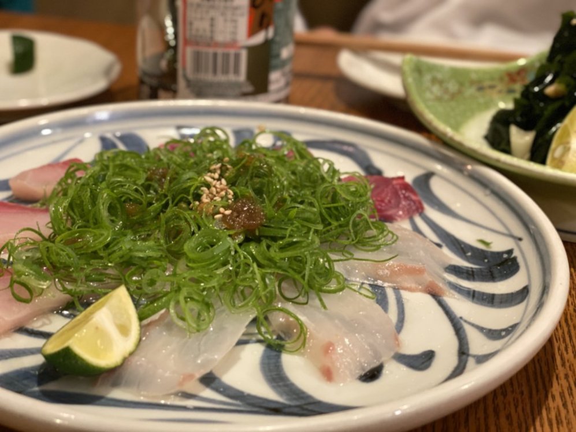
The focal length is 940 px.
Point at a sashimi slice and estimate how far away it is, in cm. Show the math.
Pixel: (176, 354)
Edge pixels: (100, 383), (253, 315)
Size in the image = sqrt((253 - 100)^2 + (383 - 315)^2) = 167 px
Physical size: about 6.3 cm
Depth = focal length * physical size / size in the image = 940 * 6.3 / 167 = 35.5 cm
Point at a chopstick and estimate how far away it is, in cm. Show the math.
Pixel: (403, 47)
Edge pixels: (294, 36), (524, 55)
Size in the image = sqrt((524 - 294)^2 + (55 - 36)^2) = 231 px
Physical size: about 15.8 cm
Depth = focal length * physical size / size in the image = 940 * 15.8 / 231 = 64.3 cm
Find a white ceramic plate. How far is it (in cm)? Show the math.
Pixel: (381, 70)
Edge pixels: (340, 69), (486, 63)
Size in the image = sqrt((486 - 340)^2 + (69 - 63)^2) = 146 px
Physical size: about 9.4 cm
Depth = focal length * physical size / size in the image = 940 * 9.4 / 146 = 60.5 cm
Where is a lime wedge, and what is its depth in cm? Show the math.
Pixel: (96, 337)
Edge pixels: (54, 366), (135, 308)
Size in the image = sqrt((135 - 54)^2 + (366 - 308)^2) = 100 px
Physical size: about 3.7 cm
Depth = focal length * physical size / size in the image = 940 * 3.7 / 100 = 34.8 cm
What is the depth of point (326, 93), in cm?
60.2
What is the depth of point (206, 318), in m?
0.366
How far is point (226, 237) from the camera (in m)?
0.381
